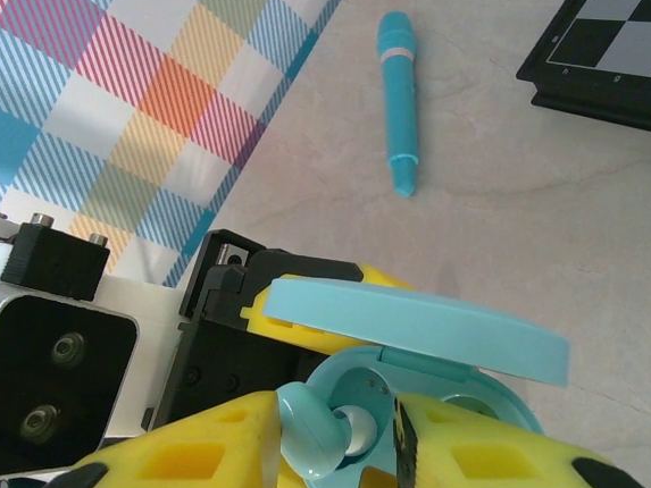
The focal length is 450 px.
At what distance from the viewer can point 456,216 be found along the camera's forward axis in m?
0.413

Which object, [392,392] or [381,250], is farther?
[381,250]

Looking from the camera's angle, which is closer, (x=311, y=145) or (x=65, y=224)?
(x=311, y=145)

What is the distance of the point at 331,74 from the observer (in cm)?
63.4

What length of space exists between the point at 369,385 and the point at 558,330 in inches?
10.58

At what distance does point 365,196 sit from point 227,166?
0.339 metres

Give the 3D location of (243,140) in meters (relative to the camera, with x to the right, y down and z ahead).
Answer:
(-0.138, -0.175, 0.755)

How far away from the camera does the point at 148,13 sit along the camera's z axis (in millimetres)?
604

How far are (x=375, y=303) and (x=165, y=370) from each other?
11.3 cm

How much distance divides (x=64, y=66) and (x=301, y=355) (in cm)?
58.4

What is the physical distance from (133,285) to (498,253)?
0.306m

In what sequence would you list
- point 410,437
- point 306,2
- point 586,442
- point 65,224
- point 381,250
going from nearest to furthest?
1. point 410,437
2. point 586,442
3. point 381,250
4. point 65,224
5. point 306,2

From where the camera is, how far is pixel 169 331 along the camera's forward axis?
158 millimetres

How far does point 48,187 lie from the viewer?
615mm

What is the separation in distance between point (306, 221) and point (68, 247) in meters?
0.437

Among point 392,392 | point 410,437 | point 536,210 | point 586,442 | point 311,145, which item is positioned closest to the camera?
point 410,437

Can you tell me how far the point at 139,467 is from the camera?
63 mm

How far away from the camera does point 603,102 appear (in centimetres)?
33.8

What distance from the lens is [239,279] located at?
0.141 meters

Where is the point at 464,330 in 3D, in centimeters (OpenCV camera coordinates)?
(2.0, 1.3, 6.5)

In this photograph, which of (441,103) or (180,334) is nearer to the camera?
(180,334)

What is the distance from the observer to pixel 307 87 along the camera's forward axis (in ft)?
2.170

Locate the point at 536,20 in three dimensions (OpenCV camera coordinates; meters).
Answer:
(0.206, -0.218, 0.432)
